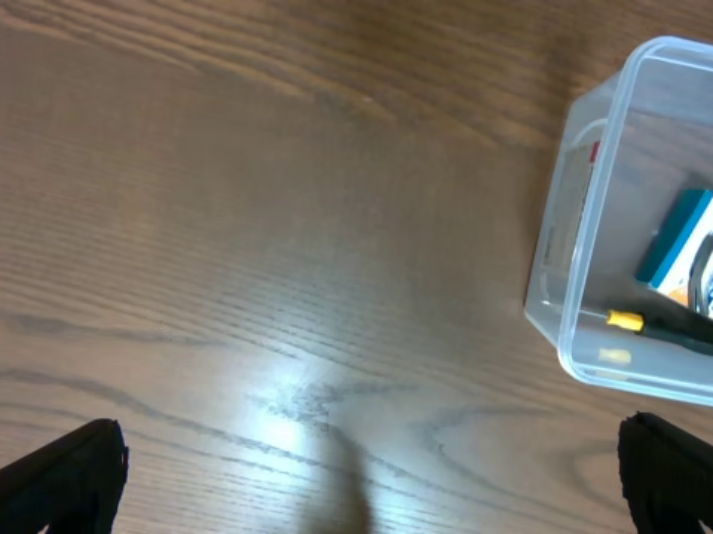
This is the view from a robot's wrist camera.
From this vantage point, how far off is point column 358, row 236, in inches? 13.5
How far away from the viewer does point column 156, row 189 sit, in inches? 13.3
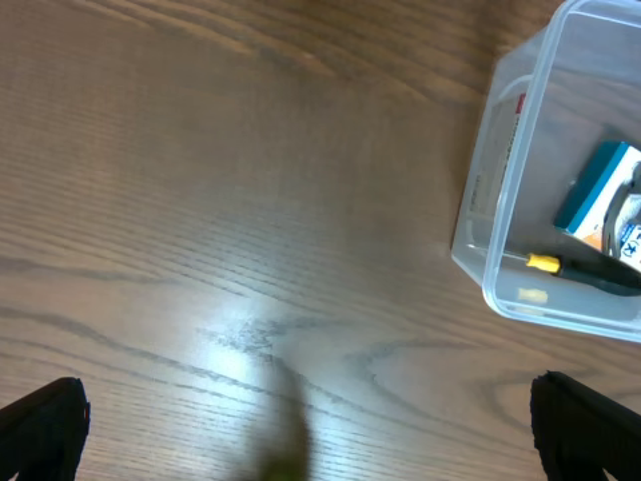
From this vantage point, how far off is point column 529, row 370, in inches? 14.6
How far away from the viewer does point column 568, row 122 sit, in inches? 13.2
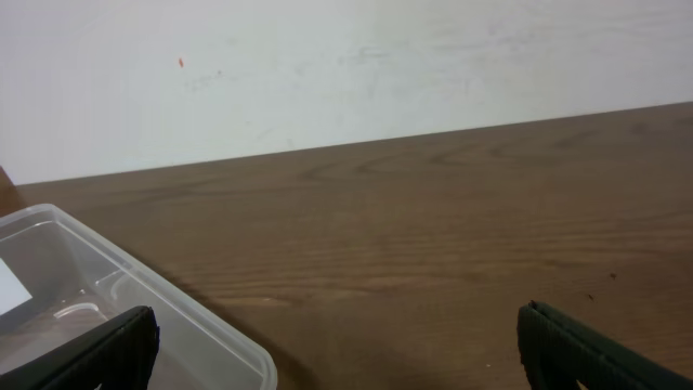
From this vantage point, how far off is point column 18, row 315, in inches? 12.7
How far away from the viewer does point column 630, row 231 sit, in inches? 14.1
